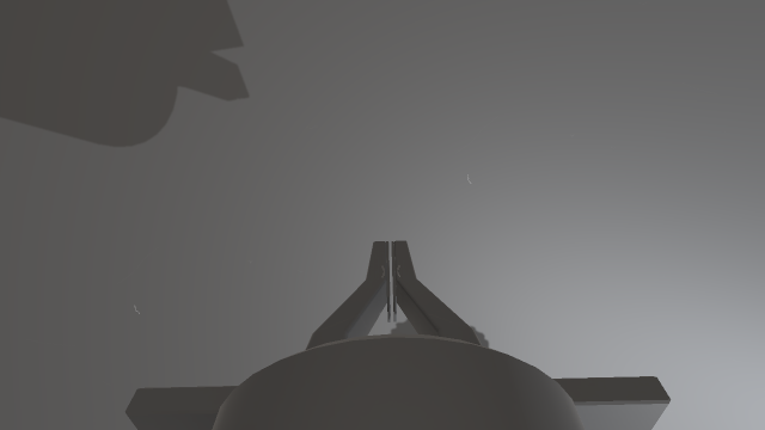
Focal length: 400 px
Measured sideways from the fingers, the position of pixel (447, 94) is 3.1 cm to the right.
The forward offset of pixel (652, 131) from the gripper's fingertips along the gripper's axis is 10.8 cm.
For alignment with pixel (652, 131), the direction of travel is right.
